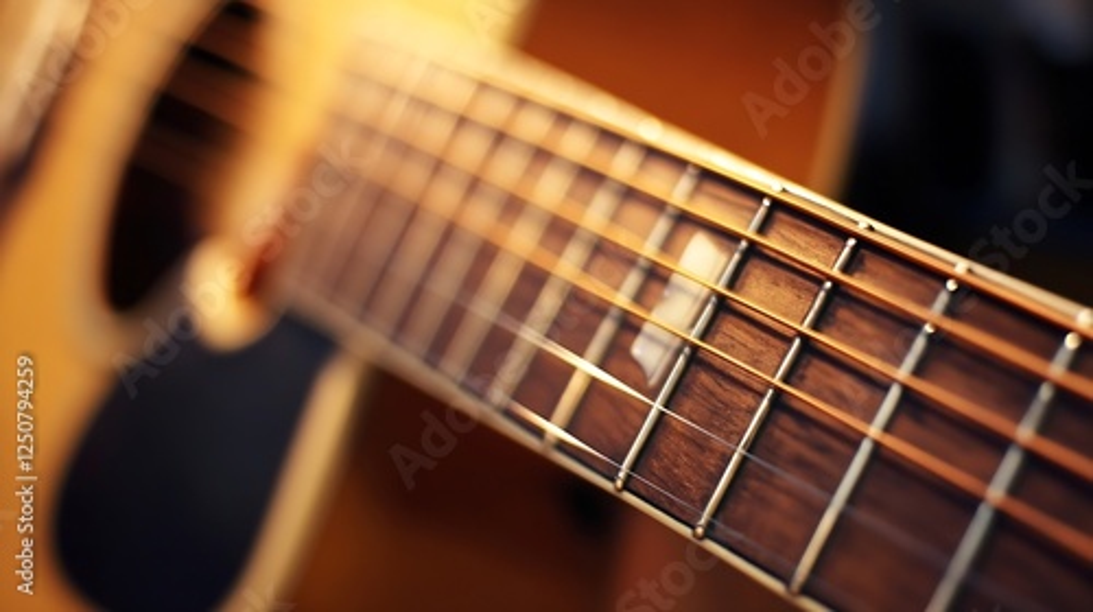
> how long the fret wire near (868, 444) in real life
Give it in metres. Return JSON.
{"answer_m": 0.047}
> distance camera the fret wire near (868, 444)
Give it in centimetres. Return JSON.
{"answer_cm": 16.6}
